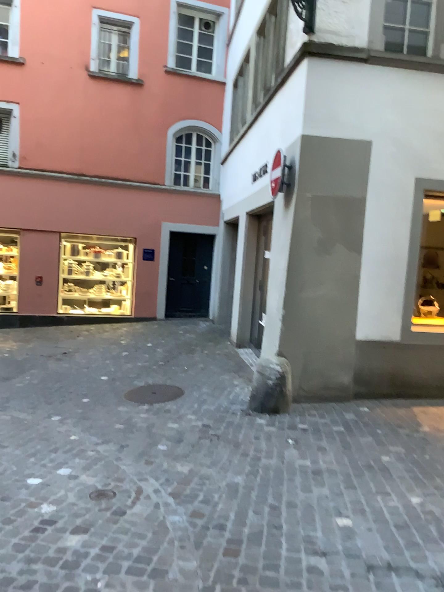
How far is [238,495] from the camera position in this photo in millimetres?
3156

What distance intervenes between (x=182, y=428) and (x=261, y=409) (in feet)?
2.89

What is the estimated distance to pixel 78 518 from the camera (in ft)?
9.07

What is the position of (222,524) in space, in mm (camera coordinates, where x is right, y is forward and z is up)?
(5, 2789, -1329)

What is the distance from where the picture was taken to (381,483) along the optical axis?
336 centimetres

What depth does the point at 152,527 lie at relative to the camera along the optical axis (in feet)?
8.93

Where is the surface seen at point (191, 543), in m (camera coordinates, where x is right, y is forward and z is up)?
(-0.15, 2.59, -1.33)

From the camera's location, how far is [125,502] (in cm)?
300

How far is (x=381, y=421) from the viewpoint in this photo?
15.6 feet

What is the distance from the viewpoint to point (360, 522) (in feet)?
9.30

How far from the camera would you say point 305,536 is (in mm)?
2684

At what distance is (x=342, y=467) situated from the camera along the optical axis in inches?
142

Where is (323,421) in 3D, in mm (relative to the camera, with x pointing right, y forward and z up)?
(980, 4715, -1254)

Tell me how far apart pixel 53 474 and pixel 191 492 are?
977 millimetres
